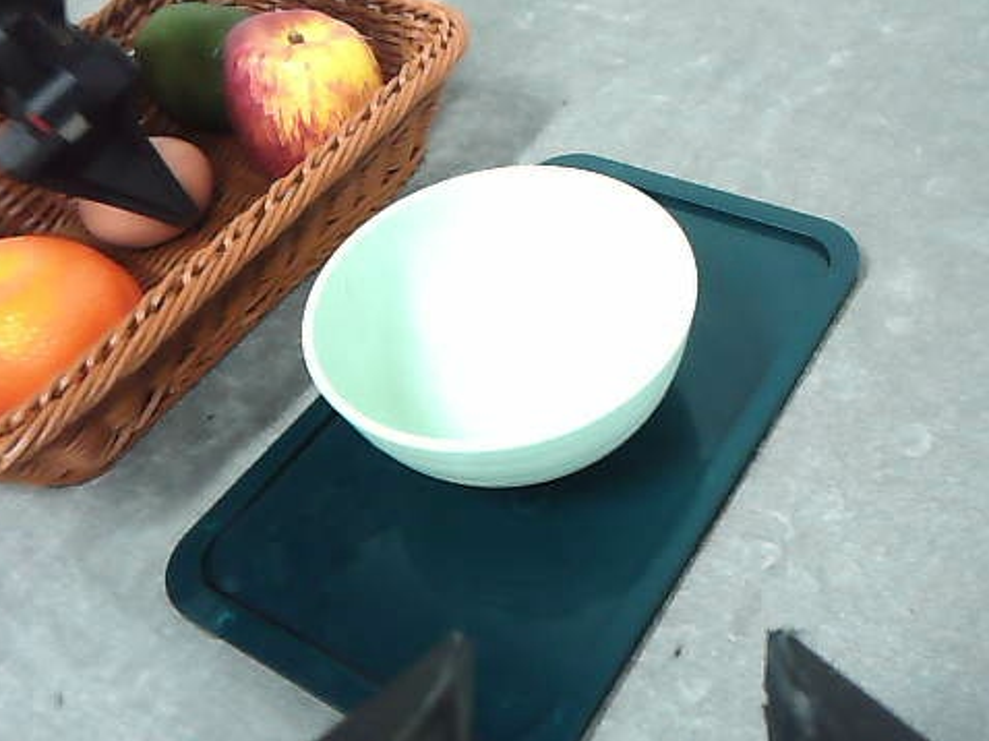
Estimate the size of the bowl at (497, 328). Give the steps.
Physical size ≈ 12.7 cm
Opposite edges: (303, 325), (690, 325)
Apparent size = 690 - 303 = 387 px
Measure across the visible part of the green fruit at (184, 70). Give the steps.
Physical size ≈ 5.4 cm
Opposite edges: (175, 117), (198, 3)
Apparent size = √((198 - 175)² + (117 - 3)²) = 116 px
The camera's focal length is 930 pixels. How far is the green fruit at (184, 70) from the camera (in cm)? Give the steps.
Distance = focal length · physical size / apparent size = 930 · 5.4 / 116 = 43.3 cm
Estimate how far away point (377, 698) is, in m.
0.10
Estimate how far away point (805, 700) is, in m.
0.10
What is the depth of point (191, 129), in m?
0.48
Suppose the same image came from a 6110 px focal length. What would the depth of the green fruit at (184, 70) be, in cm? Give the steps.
Distance = focal length · physical size / apparent size = 6110 · 5.4 / 116 = 284.4 cm
